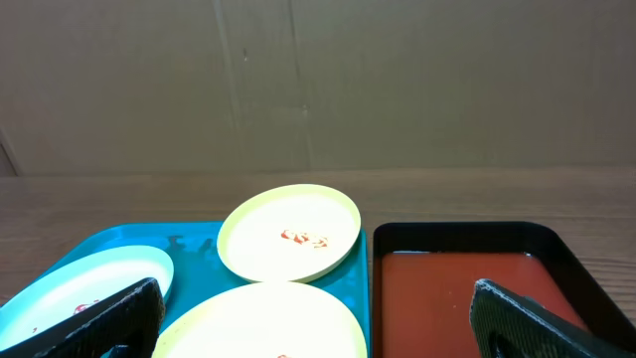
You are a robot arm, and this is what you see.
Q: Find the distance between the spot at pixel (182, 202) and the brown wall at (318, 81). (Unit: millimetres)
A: Around 336 mm.
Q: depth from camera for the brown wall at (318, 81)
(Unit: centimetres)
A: Depth: 59.0 cm.
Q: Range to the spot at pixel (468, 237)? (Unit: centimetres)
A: It's 36.2 cm away.
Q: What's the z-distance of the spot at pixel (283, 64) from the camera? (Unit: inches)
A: The spot at pixel (283, 64) sits about 23.3 in away.
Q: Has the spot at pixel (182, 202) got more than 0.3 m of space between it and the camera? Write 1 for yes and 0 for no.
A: 1
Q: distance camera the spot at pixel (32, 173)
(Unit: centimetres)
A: 85.0 cm or so.
